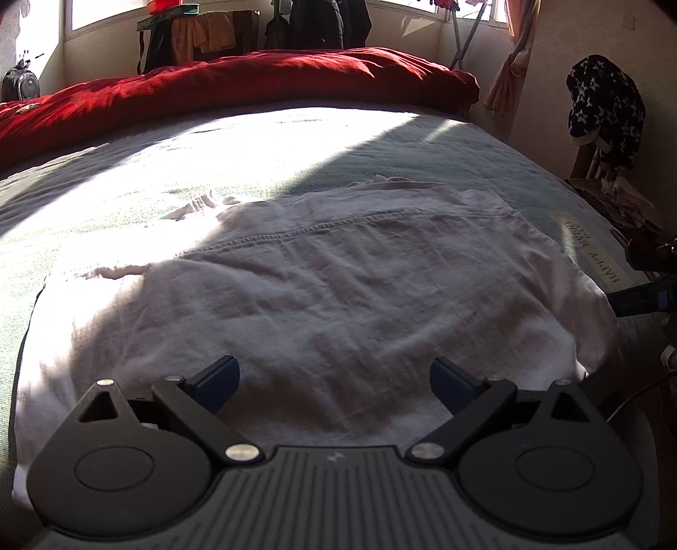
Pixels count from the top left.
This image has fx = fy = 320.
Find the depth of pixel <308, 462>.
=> ~5.5 centimeters
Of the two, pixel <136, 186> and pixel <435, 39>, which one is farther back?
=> pixel <435, 39>
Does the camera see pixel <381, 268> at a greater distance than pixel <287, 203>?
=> no
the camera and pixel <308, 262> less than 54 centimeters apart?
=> yes
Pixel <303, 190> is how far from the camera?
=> ~31.5 centimeters
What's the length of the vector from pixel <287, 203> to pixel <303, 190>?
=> ~3.8 centimeters
